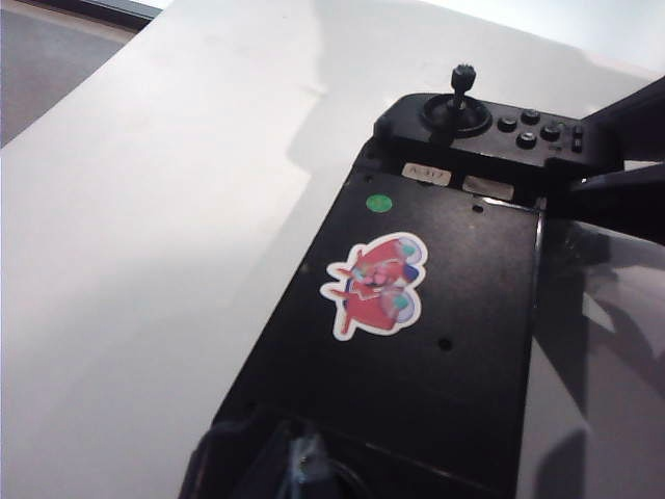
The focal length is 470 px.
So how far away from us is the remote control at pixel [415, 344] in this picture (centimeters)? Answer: Maybe 14.7 cm.
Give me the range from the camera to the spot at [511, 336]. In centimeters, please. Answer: It's 15.2 cm away.
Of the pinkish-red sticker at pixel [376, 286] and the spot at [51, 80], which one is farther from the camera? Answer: Farther: the spot at [51, 80]
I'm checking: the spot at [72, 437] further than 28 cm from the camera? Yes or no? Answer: No
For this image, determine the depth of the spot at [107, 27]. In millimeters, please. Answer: 1516 mm or so.
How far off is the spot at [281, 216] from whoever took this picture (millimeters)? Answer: 214 mm, roughly.
